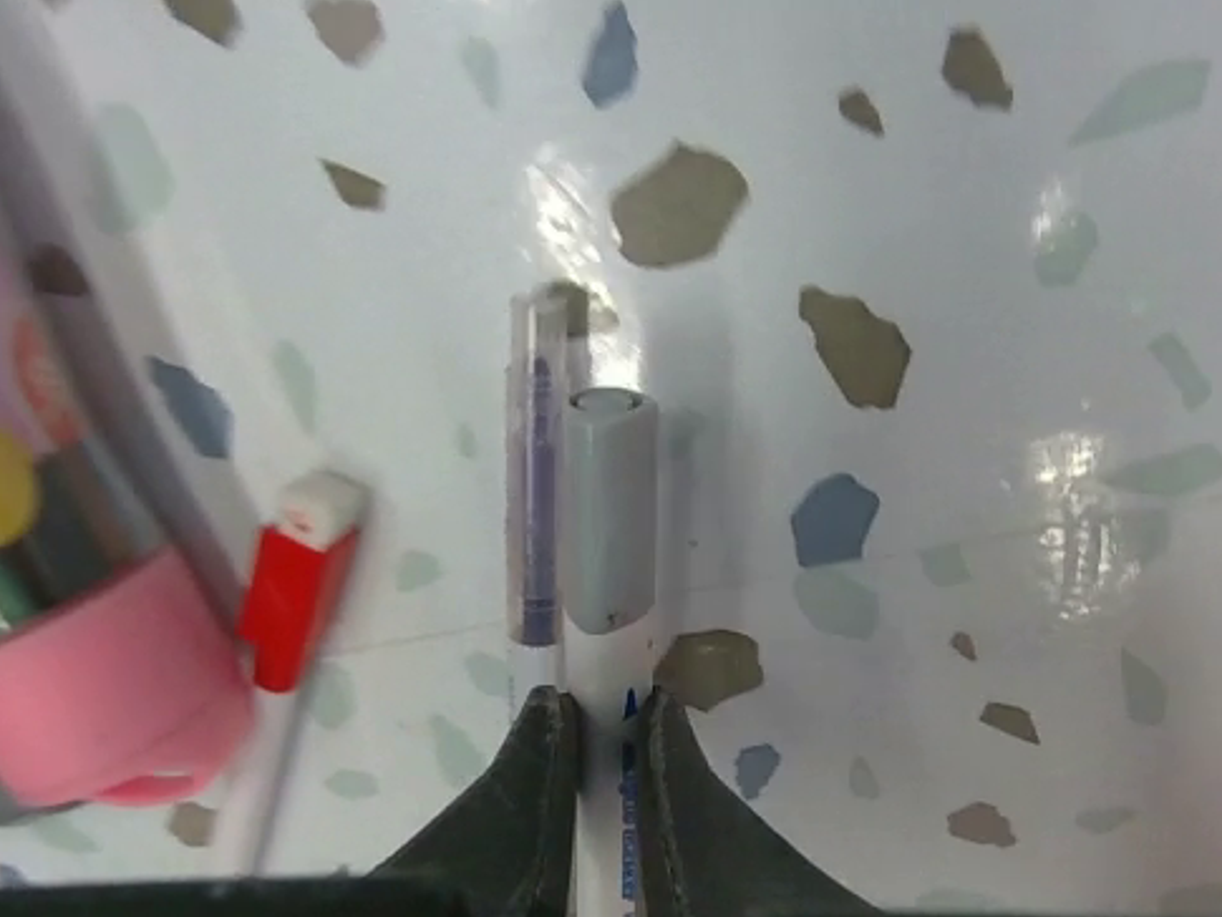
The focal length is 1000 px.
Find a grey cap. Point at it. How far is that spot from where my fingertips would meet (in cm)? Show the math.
Where the fingertips would meet: pixel (607, 709), depth ≈ 14.9 cm
Grey cap: pixel (611, 424), depth ≈ 12.5 cm
Ahead = object depth - fingertip depth = 12.5 - 14.9 = -2.4 cm
Right of the fingertips ≈ 0.1 cm
Down from the fingertips ≈ -3.9 cm
Straight-line distance = sqrt(ahead^2 + right^2 + down^2) = sqrt((-2.4)^2 + 0.1^2 + (-3.9)^2) = 4.6 cm
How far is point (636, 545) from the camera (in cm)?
13.5
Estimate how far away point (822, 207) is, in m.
0.129
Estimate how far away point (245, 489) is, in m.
0.172
